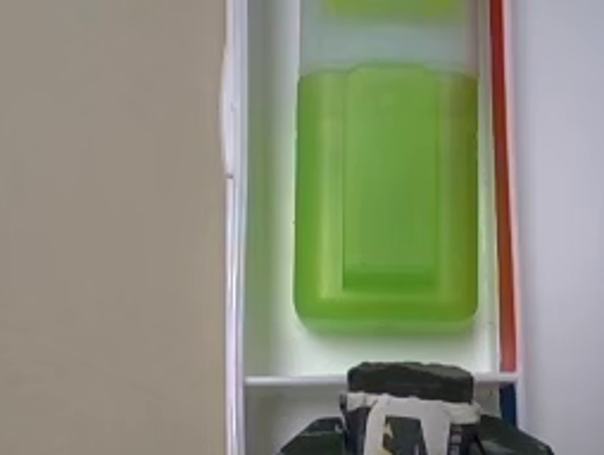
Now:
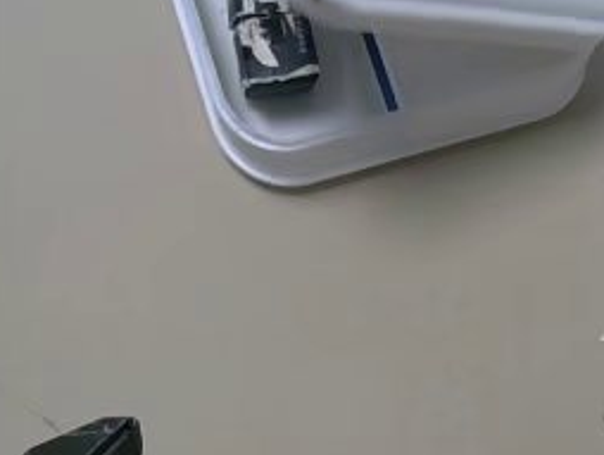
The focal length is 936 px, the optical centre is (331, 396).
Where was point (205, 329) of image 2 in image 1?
out of view
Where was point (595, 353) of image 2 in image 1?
out of view
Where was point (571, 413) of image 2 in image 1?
out of view
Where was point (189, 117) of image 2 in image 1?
out of view
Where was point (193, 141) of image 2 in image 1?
out of view
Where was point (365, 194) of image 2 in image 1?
out of view
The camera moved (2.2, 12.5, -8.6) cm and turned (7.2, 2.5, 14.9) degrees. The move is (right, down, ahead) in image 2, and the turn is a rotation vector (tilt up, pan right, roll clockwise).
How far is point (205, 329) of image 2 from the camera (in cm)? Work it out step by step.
Same point in image 1: out of view, so can't triangulate
Depth by eye ≈ 19.6 cm
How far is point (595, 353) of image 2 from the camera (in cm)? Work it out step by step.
Same point in image 1: out of view, so can't triangulate
Depth by eye ≈ 19.7 cm
